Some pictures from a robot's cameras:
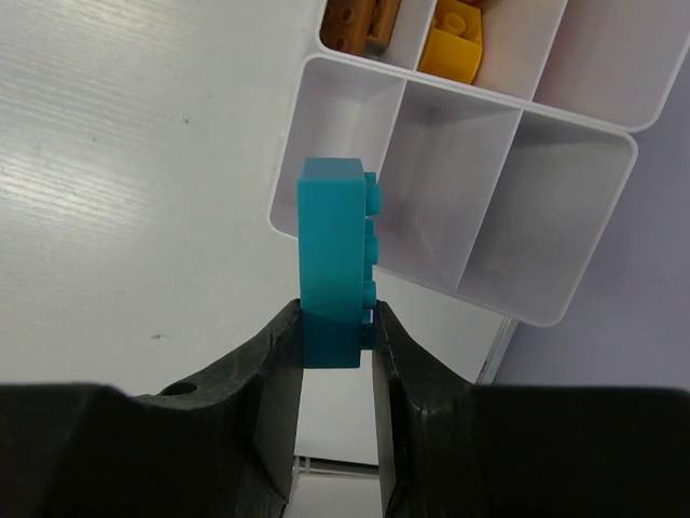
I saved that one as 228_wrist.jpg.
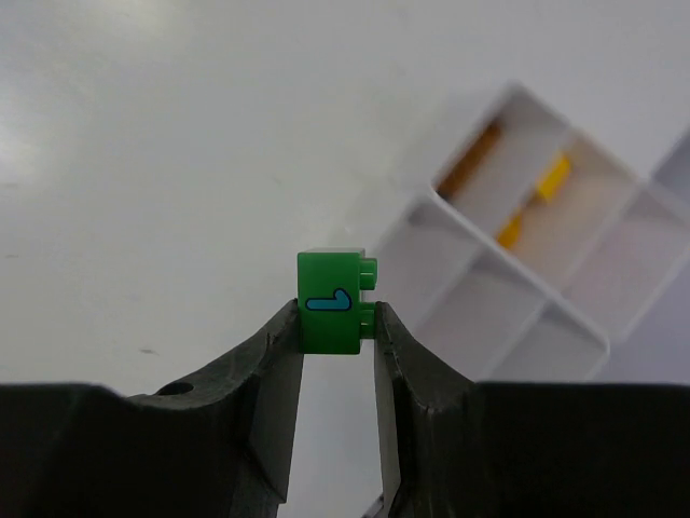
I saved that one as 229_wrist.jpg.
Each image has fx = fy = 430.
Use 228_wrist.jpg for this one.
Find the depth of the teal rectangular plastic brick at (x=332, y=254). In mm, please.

122 millimetres.

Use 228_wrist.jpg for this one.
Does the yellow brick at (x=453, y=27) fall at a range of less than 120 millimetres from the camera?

No.

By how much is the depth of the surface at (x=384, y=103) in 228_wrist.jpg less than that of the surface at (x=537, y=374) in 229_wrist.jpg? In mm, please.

58 millimetres.

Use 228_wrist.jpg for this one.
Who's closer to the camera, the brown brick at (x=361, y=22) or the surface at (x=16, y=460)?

The surface at (x=16, y=460).

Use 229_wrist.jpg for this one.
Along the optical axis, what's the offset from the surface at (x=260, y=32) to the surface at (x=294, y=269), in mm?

52 millimetres.

